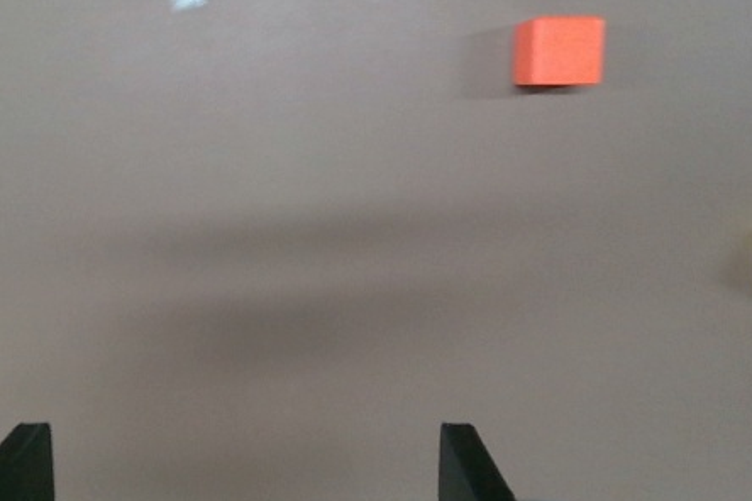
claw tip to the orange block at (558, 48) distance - 0.42 metres
